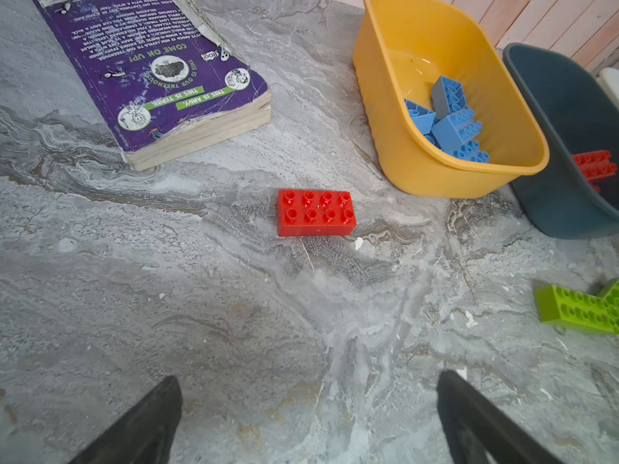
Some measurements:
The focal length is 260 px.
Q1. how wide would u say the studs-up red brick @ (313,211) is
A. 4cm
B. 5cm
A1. A

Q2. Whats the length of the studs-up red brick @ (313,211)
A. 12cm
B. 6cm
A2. B

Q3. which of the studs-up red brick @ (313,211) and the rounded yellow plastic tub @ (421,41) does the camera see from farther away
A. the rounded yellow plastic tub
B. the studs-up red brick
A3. A

